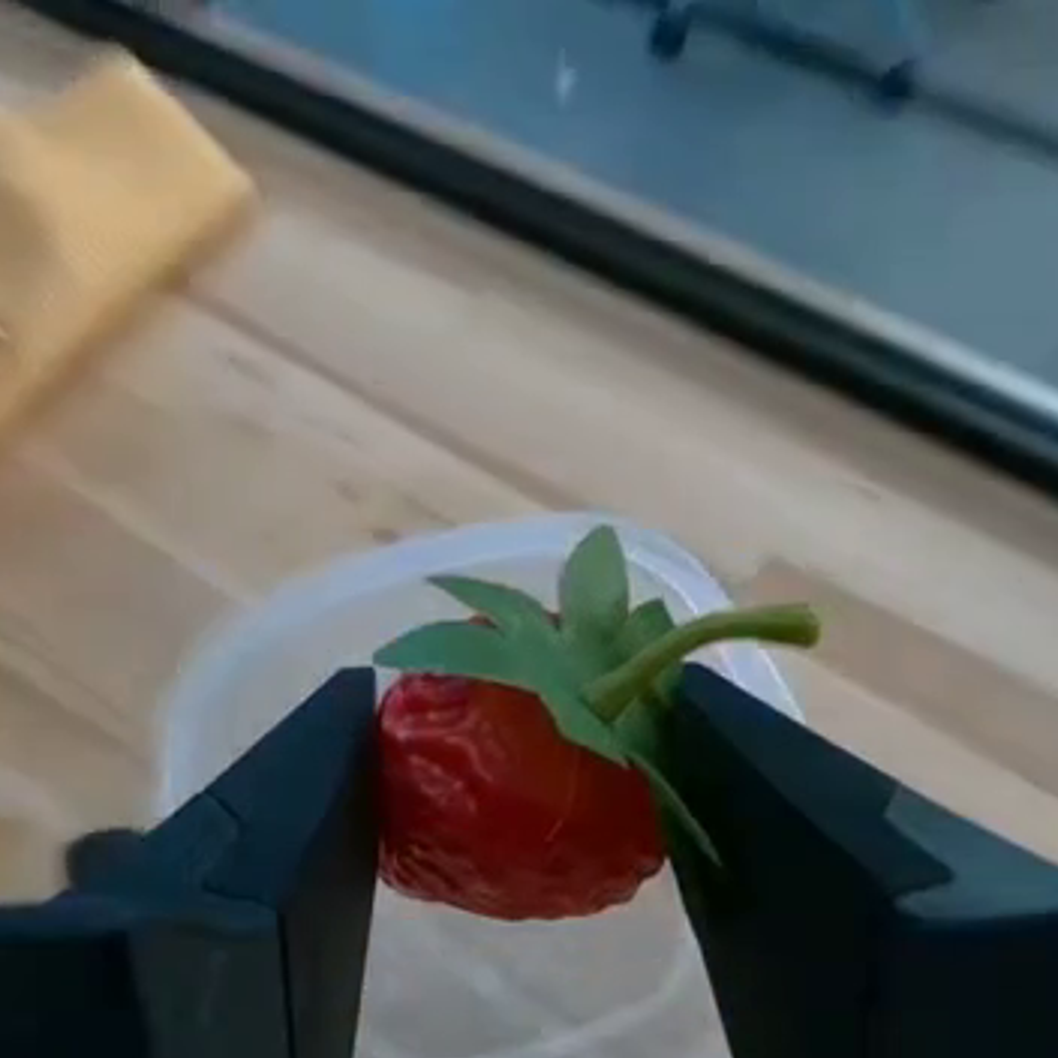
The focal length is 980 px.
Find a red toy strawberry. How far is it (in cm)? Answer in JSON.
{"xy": [524, 707], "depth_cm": 9.3}
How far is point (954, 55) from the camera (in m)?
1.77
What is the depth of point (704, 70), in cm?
176.3
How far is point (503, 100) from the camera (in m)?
1.75
